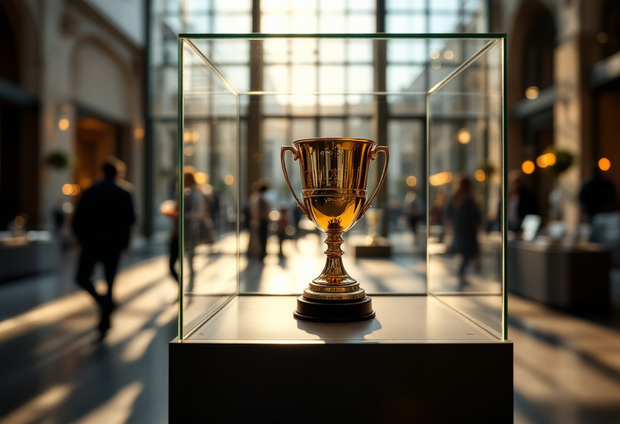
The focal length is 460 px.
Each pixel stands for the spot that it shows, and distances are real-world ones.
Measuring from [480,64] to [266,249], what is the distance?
5835 millimetres

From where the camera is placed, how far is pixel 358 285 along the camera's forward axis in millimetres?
1881

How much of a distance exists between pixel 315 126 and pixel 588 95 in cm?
836

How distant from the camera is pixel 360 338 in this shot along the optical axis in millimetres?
1538

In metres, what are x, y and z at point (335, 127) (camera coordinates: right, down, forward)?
(0.15, -0.51, 2.77)

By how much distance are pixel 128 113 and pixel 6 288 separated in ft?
34.6

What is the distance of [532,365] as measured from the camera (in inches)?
113

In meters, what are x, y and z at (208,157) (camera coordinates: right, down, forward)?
(-0.70, -0.37, 3.17)

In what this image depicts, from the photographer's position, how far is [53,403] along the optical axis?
2.30m

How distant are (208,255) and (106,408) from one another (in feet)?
2.89

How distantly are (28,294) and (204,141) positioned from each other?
3.66 metres

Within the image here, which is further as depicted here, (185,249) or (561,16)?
(561,16)

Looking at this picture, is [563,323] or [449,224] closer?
[563,323]

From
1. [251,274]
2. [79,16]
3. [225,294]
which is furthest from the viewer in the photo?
[79,16]

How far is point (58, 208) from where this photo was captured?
1112cm

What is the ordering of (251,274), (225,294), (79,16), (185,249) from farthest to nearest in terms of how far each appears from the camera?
(79,16) → (251,274) → (225,294) → (185,249)

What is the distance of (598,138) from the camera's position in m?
9.24

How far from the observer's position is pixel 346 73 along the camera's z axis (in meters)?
2.25

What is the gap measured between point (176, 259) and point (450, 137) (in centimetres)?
324

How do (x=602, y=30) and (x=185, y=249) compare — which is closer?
(x=185, y=249)

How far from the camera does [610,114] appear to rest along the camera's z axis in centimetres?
915

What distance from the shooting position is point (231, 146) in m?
2.80

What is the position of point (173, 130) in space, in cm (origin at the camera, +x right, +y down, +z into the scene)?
(-393, -234, 1328)
